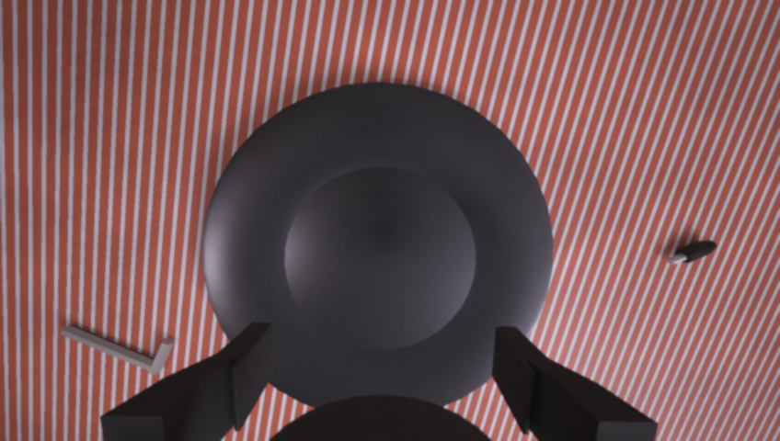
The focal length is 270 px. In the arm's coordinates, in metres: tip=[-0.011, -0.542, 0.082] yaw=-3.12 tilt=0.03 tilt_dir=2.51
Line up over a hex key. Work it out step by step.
Hex key: at (120, 349)
Spot straight below the gripper: (382, 274)
Offset right in the image ≈ -0.198 m
Offset up in the image ≈ -0.061 m
Image right, in the arm's axes = (cos(yaw), sin(yaw)) = (cos(-3.12), sin(-3.12)) = (-1.000, -0.022)
Image up, in the arm's axes = (-sin(yaw), cos(yaw)) = (0.022, -1.000)
Move = offset right × image right + offset up × image up = -0.198 × (-1.000, -0.022) + (-0.061) × (0.022, -1.000) = (0.197, 0.065) m
Target = tip + move = (-0.011, -0.542) + (0.197, 0.065) = (0.186, -0.477) m
Length of the move = √(0.197² + 0.065²) = 0.207 m
Lined up before the move (within 0.02 m)? 0.207 ≥ 0.02, so no
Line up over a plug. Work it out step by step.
Plug: at (693, 252)
Spot straight below the gripper: (382, 274)
Offset right in the image ≈ 0.232 m
Offset up in the image ≈ 0.022 m
Image right, in the arm's axes = (cos(yaw), sin(yaw)) = (cos(-3.12), sin(-3.12)) = (-1.000, -0.022)
Image up, in the arm's axes = (-sin(yaw), cos(yaw)) = (0.022, -1.000)
Move = offset right × image right + offset up × image up = 0.232 × (-1.000, -0.022) + 0.022 × (0.022, -1.000) = (-0.232, -0.027) m
Target = tip + move = (-0.011, -0.542) + (-0.232, -0.027) = (-0.243, -0.569) m
Length of the move = √((-0.232)² + (-0.027)²) = 0.234 m
Lined up before the move (within 0.02 m)? 0.234 ≥ 0.02, so no
